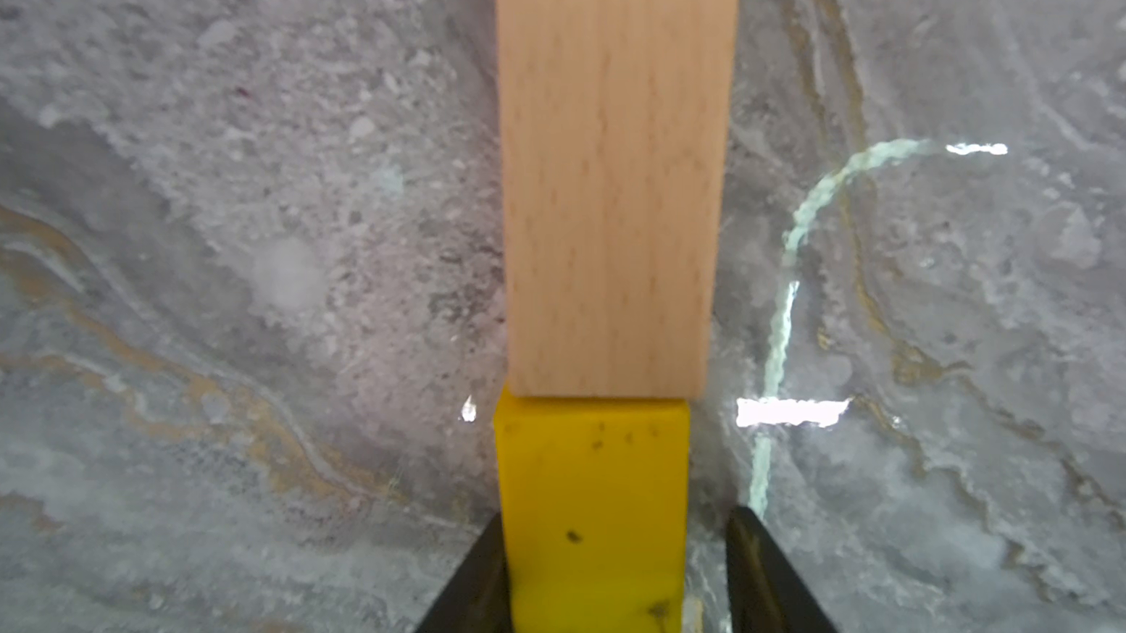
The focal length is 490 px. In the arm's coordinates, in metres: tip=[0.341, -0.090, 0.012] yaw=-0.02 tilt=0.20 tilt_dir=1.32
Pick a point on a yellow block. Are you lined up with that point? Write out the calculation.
Yellow block: at (594, 457)
Where the gripper would land: (625, 530)
Gap right in the image ≈ -0.006 m
Gap up in the image ≈ 0.026 m
Image right, in the arm's axes = (cos(yaw), sin(yaw)) = (cos(-0.02), sin(-0.02)) = (1.000, -0.020)
Image up, in the arm's axes = (-sin(yaw), cos(yaw)) = (0.020, 1.000)
Move = gap right · image right + gap up · image up = -0.006 · (1.000, -0.020) + 0.026 · (0.020, 1.000) = (-0.005, 0.026) m
Goal = tip + move = (0.341, -0.090) + (-0.005, 0.026) = (0.336, -0.064) m
Length of the move = √((-0.005)² + 0.026²) = 0.026 m
Lined up (within 0.02 m)? 0.026 ≥ 0.02, so no
